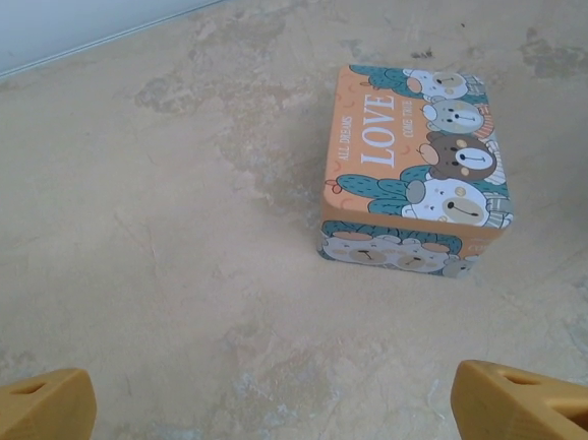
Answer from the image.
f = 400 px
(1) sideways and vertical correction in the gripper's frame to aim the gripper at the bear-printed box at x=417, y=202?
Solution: 10.3 cm to the right, 2.7 cm down
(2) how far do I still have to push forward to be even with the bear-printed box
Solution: about 18.7 cm
